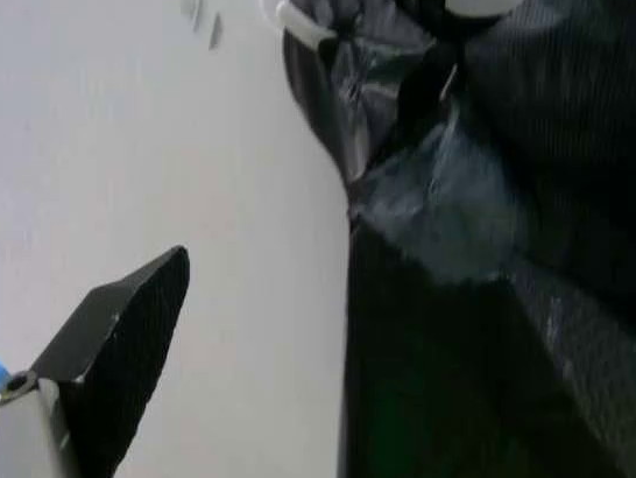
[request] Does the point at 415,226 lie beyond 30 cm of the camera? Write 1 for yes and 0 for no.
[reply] 0
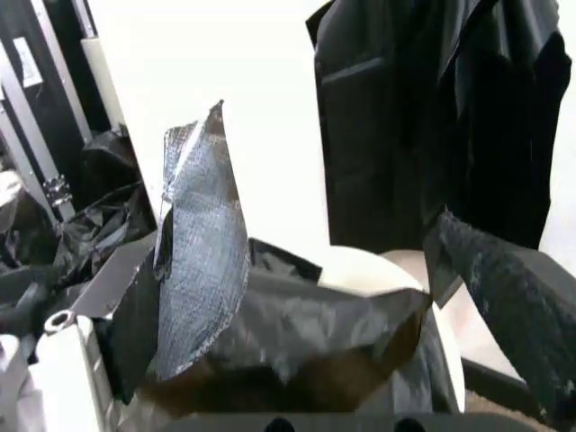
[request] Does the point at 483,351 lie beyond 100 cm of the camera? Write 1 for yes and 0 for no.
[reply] 0
